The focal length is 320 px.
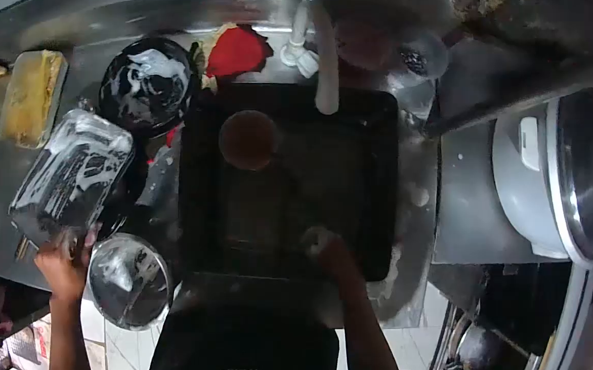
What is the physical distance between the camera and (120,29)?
603 mm

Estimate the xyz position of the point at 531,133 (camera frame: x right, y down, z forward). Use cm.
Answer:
(43.2, -10.0, 44.9)

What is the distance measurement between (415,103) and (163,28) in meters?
0.588

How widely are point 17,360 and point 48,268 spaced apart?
210.5cm

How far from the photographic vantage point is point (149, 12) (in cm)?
60.7

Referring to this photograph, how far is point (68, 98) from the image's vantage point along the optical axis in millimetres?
610

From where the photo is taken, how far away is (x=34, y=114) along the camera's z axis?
55.1 centimetres

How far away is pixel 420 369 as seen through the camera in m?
1.492

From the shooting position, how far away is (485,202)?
2.262 ft

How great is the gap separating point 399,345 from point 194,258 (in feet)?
4.026

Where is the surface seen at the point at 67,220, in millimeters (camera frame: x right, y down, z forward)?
(-405, 58, 452)

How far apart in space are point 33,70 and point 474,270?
58.93 inches

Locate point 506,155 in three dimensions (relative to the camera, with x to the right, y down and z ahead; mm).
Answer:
(460, -72, 573)

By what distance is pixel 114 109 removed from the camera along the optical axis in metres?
0.552

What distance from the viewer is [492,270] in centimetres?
92.7

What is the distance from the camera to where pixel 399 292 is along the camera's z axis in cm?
64.5
